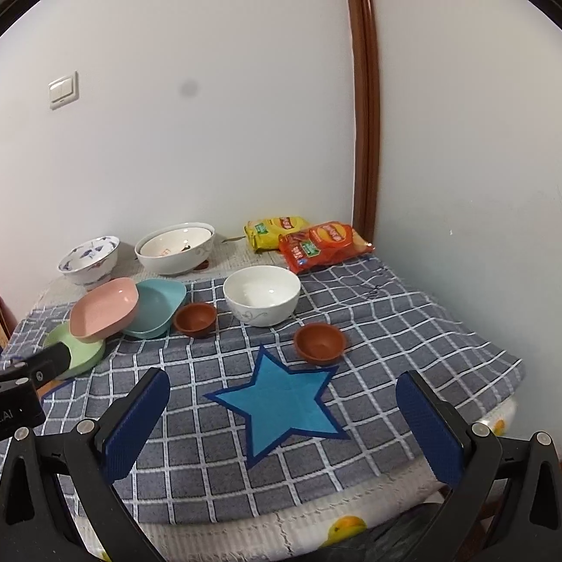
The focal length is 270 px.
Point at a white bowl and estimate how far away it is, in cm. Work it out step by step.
Pixel: (262, 294)
Edges: (226, 301), (300, 290)
Apparent span = √((300 - 226)² + (301 - 290)²) = 75 px
Physical span ≈ 11.7 cm
Depth = focal length · physical span / apparent span = 270 · 11.7 / 75 = 42.1 cm
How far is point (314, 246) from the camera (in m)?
0.55
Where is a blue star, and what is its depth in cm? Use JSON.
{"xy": [278, 401], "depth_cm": 30.9}
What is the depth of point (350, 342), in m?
0.39
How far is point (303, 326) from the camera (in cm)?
37.9
